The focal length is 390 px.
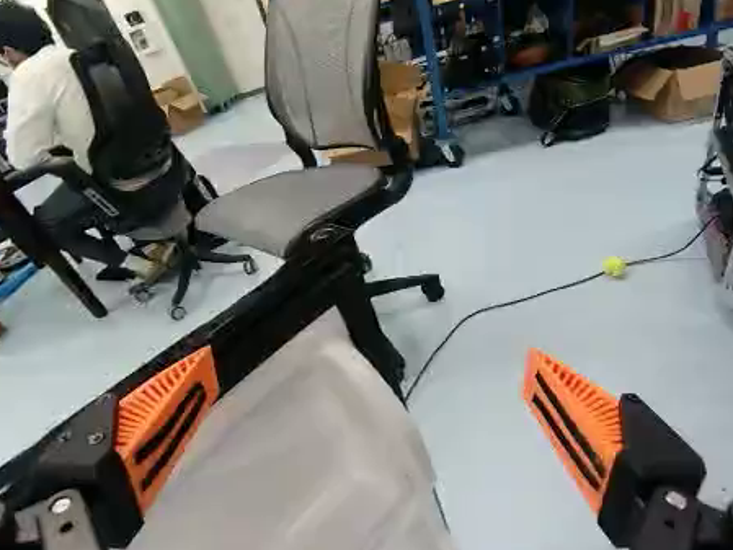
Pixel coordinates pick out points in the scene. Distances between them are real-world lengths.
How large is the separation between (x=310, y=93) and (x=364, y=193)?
41.4 centimetres

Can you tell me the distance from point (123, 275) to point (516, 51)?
8.261 feet

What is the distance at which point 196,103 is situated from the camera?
611.8cm

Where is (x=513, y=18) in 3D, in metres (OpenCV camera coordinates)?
(0.860, -1.497, 2.240)

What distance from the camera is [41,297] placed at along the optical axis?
7.884 ft

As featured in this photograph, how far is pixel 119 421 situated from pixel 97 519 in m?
0.03

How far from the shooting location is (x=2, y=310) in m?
2.41

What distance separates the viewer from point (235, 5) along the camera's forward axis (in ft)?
20.36

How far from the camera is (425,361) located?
1188mm

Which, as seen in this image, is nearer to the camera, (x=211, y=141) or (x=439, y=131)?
(x=439, y=131)

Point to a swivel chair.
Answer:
(306, 160)

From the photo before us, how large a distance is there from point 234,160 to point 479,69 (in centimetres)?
274.8

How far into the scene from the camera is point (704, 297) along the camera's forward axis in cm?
109.4

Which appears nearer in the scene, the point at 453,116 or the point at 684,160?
the point at 684,160

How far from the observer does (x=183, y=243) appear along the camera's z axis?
6.543 ft

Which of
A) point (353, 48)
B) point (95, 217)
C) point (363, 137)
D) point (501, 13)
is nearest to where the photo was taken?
point (353, 48)

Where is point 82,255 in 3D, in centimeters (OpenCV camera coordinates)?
(-134.2, -9.1, 184.3)

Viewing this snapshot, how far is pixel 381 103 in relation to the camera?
3.214 feet
